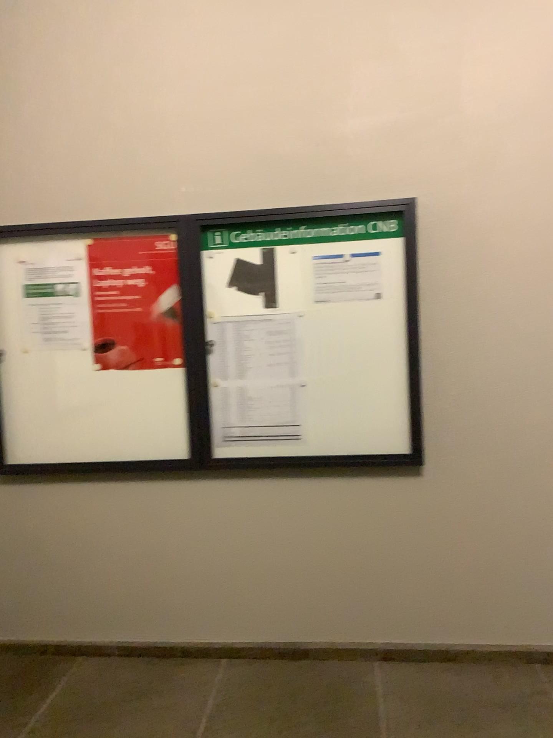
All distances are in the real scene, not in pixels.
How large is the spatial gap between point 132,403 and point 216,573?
0.86 meters

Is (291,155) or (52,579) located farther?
(52,579)

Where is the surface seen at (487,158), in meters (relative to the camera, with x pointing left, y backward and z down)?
(-0.88, -2.54, -0.84)

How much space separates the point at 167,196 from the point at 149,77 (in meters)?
0.51

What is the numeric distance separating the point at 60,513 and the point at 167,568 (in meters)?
0.56

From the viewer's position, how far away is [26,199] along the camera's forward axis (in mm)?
2756

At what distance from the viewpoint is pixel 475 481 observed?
2.64m

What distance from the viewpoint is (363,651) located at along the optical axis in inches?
107

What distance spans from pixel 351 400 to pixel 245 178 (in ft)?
3.50

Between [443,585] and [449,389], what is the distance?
86 centimetres

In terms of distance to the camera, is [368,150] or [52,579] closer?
[368,150]

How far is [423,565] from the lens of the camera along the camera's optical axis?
269cm

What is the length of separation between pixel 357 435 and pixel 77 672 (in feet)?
5.26

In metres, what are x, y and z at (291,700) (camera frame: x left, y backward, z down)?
(-0.06, -2.43, 1.35)

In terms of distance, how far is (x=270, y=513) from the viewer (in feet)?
9.00

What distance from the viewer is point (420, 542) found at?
8.80 ft

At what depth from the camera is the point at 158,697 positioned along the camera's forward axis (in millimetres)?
2490

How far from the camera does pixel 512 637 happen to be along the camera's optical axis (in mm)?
2668

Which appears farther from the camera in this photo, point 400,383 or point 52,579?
point 52,579

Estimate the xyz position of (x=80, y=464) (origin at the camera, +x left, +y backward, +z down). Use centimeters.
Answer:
(89, -280, 47)

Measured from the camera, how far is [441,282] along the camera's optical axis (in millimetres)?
2598
